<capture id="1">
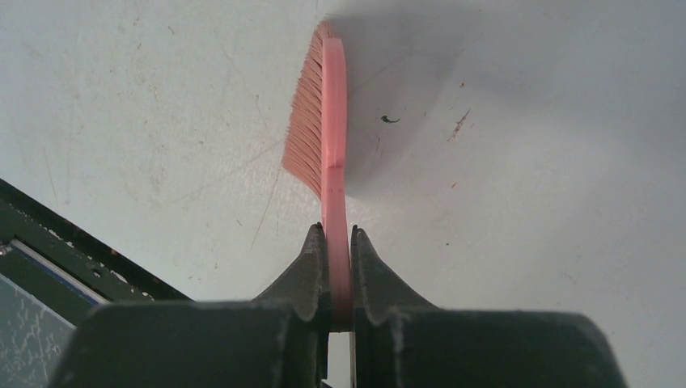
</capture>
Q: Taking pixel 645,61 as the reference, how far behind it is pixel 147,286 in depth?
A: 197 millimeters
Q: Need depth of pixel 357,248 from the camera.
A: 117 millimeters
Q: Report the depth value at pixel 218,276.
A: 336 millimeters
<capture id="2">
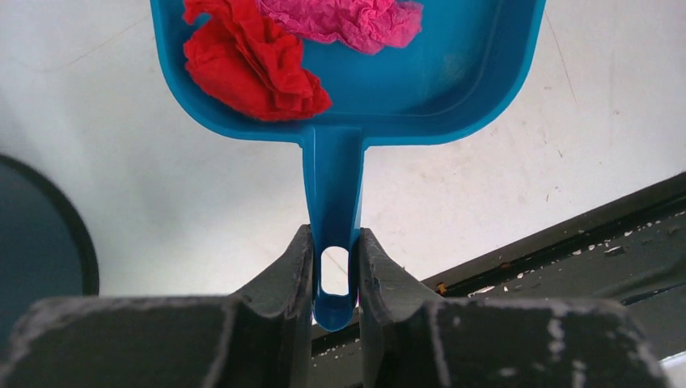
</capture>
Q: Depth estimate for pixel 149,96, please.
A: 306 millimeters
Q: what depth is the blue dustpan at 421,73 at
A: 129 millimeters
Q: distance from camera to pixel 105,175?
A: 312 millimeters
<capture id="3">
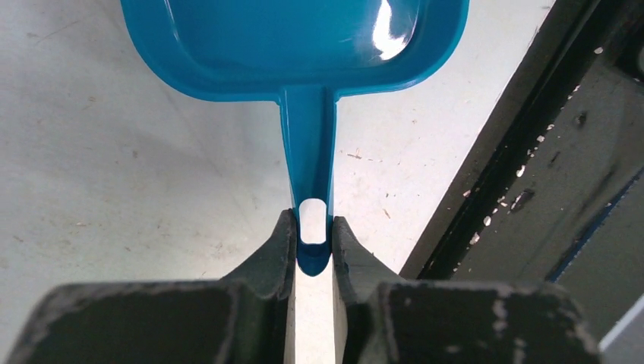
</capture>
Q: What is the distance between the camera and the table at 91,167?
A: 177 millimeters
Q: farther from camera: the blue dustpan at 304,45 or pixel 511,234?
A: pixel 511,234
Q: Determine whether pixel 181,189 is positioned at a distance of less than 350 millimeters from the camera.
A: yes
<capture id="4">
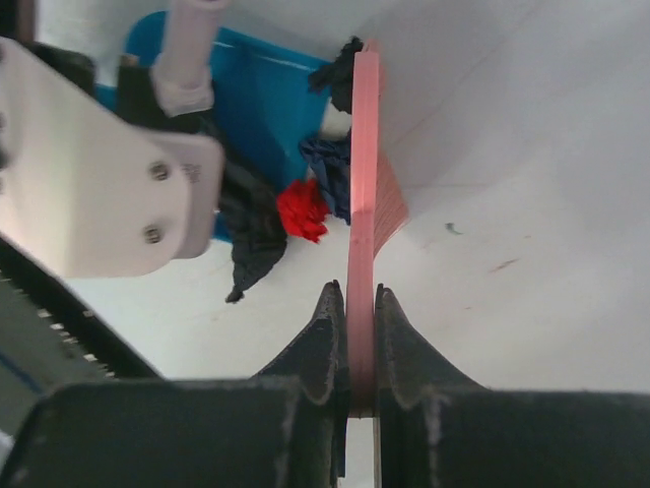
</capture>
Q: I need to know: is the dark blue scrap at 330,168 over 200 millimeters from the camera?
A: yes
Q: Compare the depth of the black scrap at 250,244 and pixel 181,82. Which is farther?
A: the black scrap at 250,244
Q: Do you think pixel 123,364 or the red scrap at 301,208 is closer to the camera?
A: the red scrap at 301,208
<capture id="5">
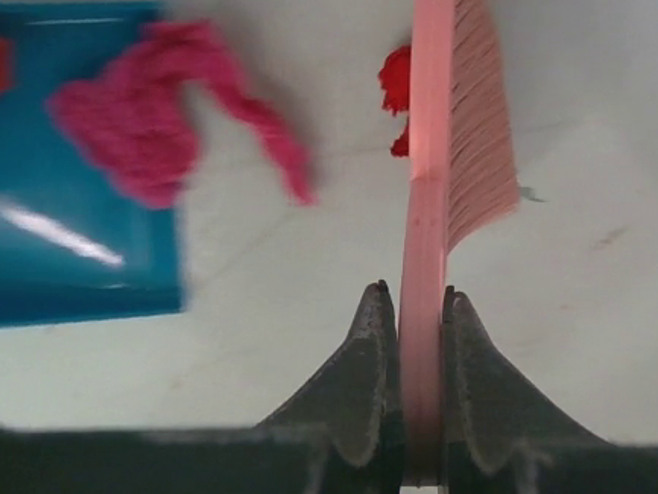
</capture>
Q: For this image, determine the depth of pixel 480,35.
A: 244 millimeters
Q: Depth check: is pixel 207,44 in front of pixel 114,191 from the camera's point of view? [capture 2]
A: yes
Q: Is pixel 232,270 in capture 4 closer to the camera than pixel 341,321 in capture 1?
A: no
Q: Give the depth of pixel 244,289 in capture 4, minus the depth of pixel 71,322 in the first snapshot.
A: -122 millimeters
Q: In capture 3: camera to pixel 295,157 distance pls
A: 123 millimeters
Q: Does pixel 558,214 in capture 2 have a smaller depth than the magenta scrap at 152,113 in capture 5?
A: no
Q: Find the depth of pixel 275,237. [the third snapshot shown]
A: 112 millimeters
